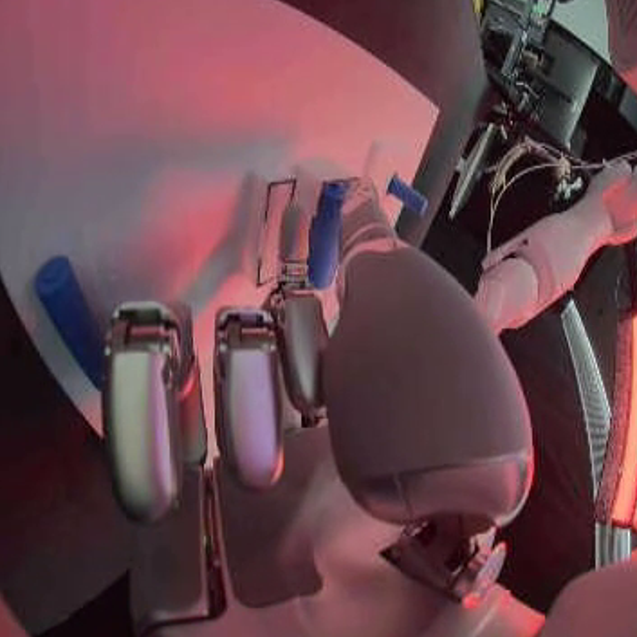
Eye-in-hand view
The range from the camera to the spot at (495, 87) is 390 millimeters.
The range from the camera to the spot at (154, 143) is 68 millimeters.
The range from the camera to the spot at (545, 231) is 278 millimeters.
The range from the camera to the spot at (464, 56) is 224 millimeters.
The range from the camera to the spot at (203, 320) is 140 millimeters.
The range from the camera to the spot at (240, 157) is 101 millimeters.
